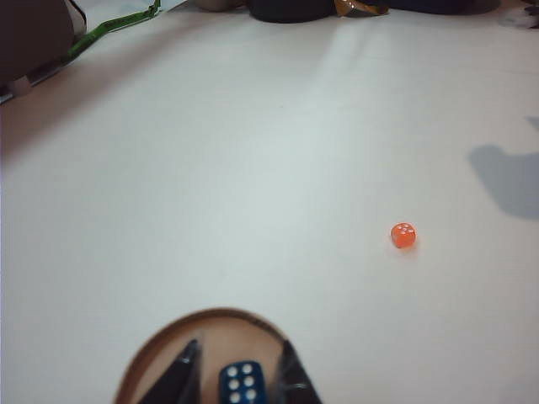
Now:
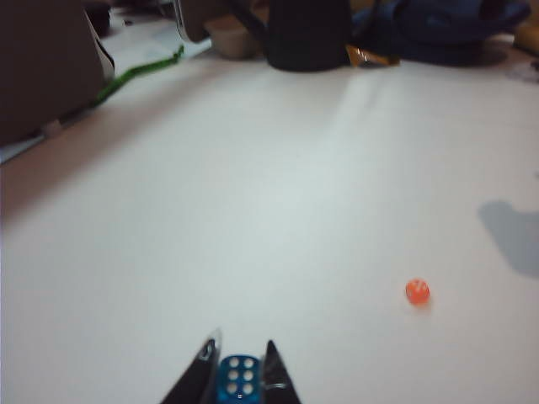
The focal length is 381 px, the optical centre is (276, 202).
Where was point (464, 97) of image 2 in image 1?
[455, 44]
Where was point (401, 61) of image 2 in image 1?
[389, 10]
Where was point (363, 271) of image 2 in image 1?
[348, 218]
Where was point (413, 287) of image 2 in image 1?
[398, 231]
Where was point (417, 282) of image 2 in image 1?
[403, 226]
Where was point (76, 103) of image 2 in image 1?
[45, 57]
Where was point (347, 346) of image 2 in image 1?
[330, 291]
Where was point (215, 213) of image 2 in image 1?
[194, 165]
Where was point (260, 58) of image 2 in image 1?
[242, 9]
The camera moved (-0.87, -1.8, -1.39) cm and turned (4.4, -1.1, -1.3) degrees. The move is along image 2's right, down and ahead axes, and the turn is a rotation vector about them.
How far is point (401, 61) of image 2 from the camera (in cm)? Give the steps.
In image 1: (389, 10)
Lens distortion: small
Without the rotation = (389, 10) rotated by (-4.4, 1.1, 1.3) degrees = (397, 47)
Shift in y = 47 - 61 = -14 px
Pixels from centre = 47 - 202 = -155 px
Depth = (focal length × move down - pixels from centre × move ahead) / shift = (381 × (-1.8) - (-155) × (-1.39)) / (-14) = (-685.8 - 215.45) / (-14) = -901.25 / (-14) = 64.4 cm
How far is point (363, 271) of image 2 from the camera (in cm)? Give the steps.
In image 1: (348, 218)
Lens distortion: small
Without the rotation = (348, 218) rotated by (-4.4, 1.1, 1.3) degrees = (355, 249)
Shift in y = 249 - 271 = -22 px
Pixels from centre = 249 - 202 = 47 px
Depth = (focal length × move down - pixels from centre × move ahead) / shift = (381 × (-1.8) - 47 × (-1.39)) / (-22) = (-685.8 - (-65.33)) / (-22) = -620.47 / (-22) = 28.2 cm
